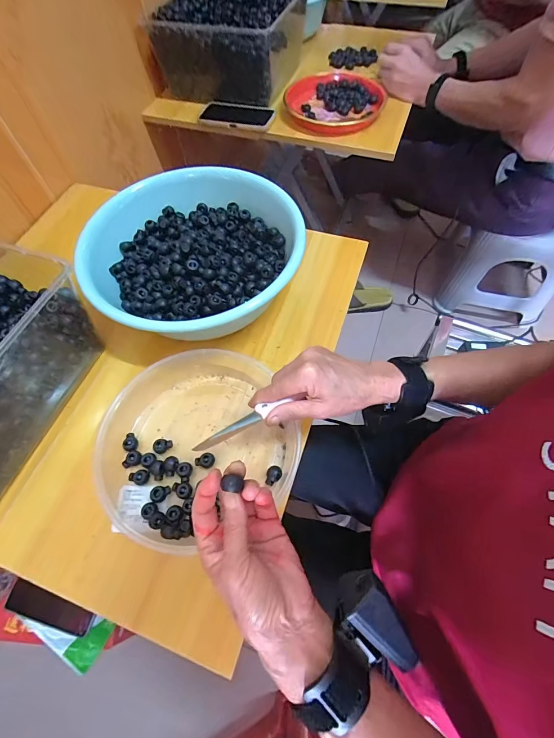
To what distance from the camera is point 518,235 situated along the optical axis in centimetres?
85.3

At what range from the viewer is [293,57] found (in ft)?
2.78

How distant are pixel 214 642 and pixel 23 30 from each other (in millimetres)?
866

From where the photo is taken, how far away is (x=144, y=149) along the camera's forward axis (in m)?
0.82

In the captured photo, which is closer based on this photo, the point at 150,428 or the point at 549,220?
the point at 150,428

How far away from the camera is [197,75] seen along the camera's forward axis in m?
0.72

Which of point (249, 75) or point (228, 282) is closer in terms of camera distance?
point (228, 282)

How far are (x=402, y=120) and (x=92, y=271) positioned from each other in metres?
0.78

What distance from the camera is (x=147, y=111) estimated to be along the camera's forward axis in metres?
0.78

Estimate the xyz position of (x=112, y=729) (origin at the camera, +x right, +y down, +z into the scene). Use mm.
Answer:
(-334, 735, 696)

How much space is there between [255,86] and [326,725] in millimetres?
957

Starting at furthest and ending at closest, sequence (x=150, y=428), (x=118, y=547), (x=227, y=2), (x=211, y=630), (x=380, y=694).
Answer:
(x=227, y=2) → (x=150, y=428) → (x=118, y=547) → (x=211, y=630) → (x=380, y=694)

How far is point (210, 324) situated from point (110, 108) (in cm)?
63.6

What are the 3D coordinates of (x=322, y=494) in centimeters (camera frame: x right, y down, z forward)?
(6.0, 16.6, 45.4)

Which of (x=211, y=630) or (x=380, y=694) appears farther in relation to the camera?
(x=211, y=630)

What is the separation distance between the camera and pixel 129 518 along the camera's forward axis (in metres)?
0.38

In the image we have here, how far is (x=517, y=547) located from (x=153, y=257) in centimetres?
50.4

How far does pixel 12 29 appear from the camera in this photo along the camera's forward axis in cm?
51.0

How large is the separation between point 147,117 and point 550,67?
2.553 feet

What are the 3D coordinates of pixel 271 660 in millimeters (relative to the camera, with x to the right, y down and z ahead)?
(-4, 194, 228)

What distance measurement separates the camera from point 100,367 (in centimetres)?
47.4

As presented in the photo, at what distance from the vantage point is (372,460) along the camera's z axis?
440 mm

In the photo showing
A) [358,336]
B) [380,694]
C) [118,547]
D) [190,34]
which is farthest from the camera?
[358,336]
